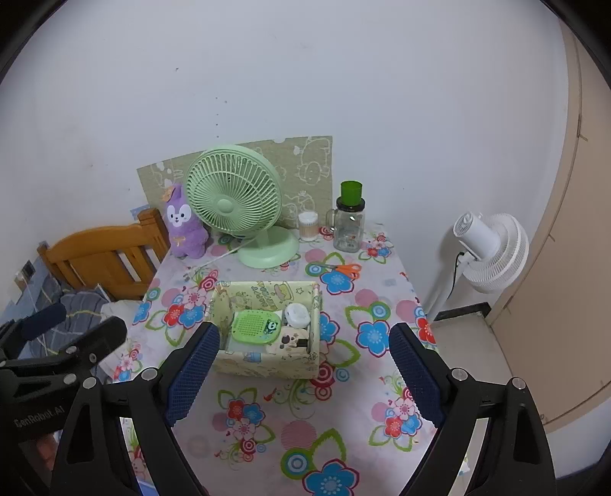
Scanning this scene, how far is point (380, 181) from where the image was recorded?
656 mm

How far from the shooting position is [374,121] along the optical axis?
535 millimetres

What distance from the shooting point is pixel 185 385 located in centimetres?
7.5

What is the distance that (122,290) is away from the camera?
862 mm

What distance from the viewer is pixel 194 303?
53.3 centimetres

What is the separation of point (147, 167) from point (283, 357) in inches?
26.28

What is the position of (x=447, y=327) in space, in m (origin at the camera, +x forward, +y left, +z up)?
(1.206, -0.882, -0.409)

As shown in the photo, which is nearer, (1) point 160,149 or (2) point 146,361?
(2) point 146,361

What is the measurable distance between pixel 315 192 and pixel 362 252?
0.22 meters

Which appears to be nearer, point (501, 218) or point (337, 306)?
point (337, 306)

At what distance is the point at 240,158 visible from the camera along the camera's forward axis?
1.283ft

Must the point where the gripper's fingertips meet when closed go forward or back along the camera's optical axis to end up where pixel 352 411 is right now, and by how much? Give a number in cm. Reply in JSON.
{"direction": "forward", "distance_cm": 20.3}

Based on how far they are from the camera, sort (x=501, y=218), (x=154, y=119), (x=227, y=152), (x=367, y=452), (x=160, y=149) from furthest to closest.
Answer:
(x=501, y=218), (x=160, y=149), (x=154, y=119), (x=227, y=152), (x=367, y=452)

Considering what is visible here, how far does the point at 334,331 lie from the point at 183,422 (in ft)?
1.16

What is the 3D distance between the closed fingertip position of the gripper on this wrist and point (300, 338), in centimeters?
29.7

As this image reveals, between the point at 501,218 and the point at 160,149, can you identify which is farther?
the point at 501,218

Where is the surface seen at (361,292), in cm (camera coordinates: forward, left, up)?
(52.8, -13.2, -7.3)

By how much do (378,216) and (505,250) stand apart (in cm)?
45.0

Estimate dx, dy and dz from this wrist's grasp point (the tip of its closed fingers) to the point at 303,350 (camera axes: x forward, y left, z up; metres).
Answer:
(0.261, 0.002, -0.118)

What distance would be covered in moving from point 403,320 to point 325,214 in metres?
0.41

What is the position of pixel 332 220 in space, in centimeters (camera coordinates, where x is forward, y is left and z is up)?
(73.0, -9.0, 12.9)

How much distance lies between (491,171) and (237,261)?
3.071 feet

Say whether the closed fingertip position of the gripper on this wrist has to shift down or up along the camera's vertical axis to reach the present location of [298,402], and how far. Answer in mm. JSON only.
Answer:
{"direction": "down", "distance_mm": 207}

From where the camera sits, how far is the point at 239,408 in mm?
345

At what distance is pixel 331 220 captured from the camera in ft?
2.42

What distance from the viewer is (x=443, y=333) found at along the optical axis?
118.3 cm

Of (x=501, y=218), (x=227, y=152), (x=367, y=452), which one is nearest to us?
(x=367, y=452)
